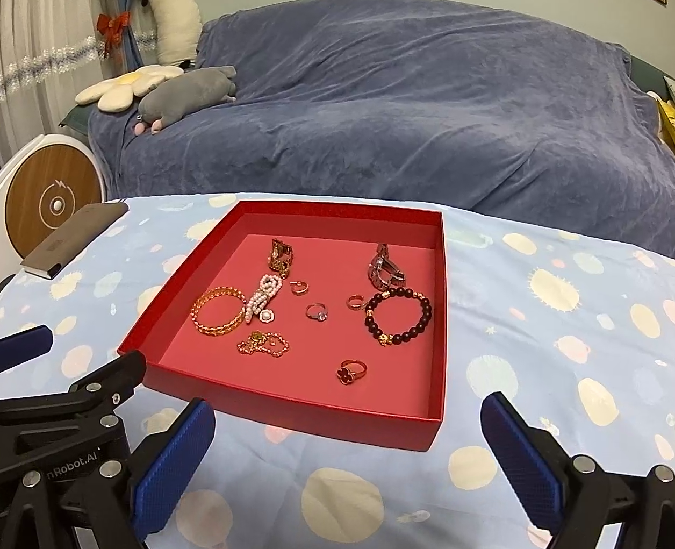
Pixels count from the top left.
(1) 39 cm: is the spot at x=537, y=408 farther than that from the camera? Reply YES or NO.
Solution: NO
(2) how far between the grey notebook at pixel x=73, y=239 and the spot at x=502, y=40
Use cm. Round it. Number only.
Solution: 149
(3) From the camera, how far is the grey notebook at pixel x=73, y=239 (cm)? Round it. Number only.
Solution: 44
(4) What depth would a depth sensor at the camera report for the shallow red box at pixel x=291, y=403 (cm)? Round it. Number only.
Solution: 19
